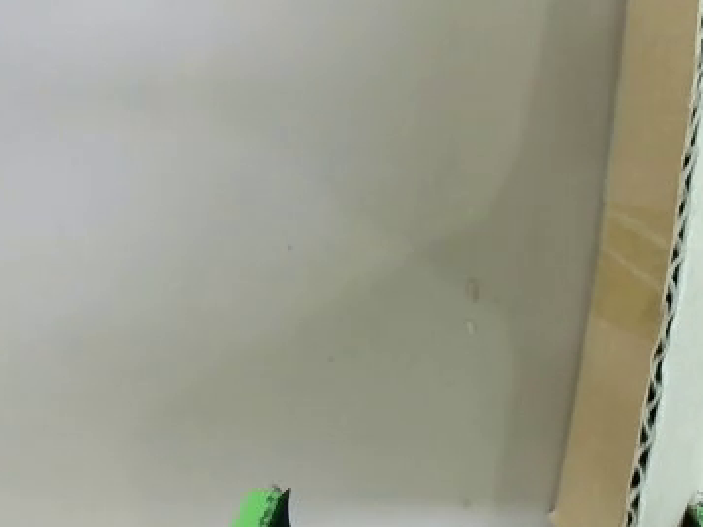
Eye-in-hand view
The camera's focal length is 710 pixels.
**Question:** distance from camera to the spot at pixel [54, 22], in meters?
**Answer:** I'd say 0.245 meters.

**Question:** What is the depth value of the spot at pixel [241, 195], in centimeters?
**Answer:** Depth: 26.2 centimeters.

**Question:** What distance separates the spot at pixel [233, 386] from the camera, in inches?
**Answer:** 10.6 inches from the camera.

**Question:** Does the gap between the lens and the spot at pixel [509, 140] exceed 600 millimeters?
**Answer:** no

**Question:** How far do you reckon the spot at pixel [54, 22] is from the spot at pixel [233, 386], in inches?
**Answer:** Roughly 6.1 inches in a straight line.

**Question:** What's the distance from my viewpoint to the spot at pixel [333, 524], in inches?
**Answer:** About 11.0 inches from the camera.

